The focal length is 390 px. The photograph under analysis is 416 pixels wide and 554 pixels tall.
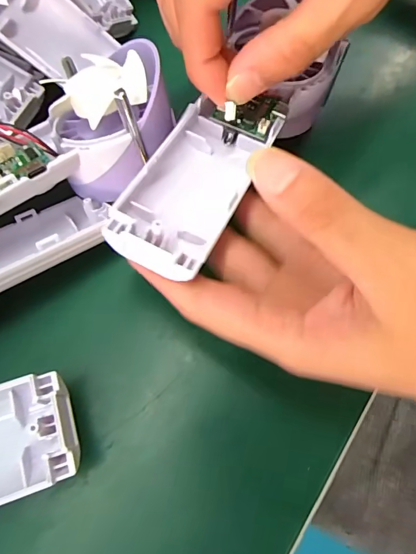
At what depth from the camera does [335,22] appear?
0.147 m

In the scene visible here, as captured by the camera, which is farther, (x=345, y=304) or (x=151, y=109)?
(x=151, y=109)

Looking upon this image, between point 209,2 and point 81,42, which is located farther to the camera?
point 81,42

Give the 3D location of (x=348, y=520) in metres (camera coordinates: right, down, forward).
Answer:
(0.106, 0.184, 0.294)

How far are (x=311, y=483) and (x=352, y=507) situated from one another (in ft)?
0.164

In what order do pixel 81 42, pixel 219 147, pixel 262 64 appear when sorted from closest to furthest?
pixel 262 64 < pixel 219 147 < pixel 81 42

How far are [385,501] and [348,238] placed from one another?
0.861 ft

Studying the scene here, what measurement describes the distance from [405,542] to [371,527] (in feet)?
0.096

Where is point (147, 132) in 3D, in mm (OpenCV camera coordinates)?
(-27, -65, 174)

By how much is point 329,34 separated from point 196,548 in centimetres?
33.0

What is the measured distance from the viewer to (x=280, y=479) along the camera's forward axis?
1.129 ft

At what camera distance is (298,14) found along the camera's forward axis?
15.0 cm

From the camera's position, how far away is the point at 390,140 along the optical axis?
0.240 meters

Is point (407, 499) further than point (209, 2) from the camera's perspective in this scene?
Yes

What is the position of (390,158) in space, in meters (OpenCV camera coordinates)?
(0.108, -0.070, 0.229)

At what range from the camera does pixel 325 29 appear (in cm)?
14.8

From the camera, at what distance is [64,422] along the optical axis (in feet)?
0.511

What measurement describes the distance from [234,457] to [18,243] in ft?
0.928

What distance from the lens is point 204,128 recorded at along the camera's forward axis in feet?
0.635

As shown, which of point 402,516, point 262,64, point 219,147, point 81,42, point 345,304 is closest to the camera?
point 345,304

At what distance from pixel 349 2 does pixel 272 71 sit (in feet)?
0.114

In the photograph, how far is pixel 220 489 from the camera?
33.7cm

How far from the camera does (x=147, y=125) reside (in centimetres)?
17.4
